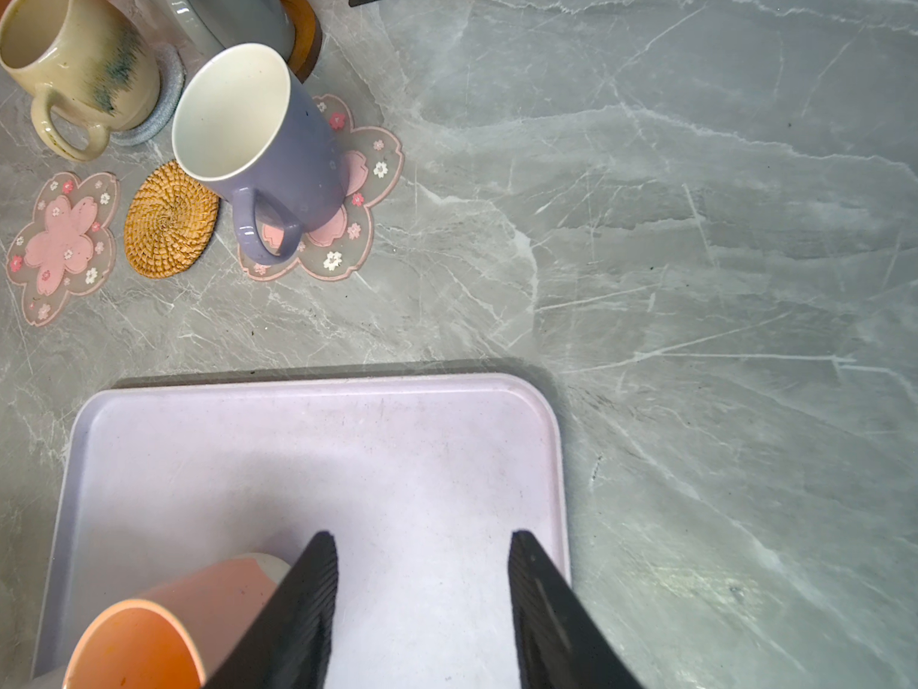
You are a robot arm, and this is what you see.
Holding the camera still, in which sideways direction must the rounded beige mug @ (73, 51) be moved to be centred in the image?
right
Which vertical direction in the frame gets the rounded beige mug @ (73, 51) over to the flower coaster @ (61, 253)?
down
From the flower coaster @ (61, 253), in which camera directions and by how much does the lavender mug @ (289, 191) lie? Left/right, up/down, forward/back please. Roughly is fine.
right 27 cm, up 1 cm and back 14 cm
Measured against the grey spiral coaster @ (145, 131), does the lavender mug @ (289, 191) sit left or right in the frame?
right
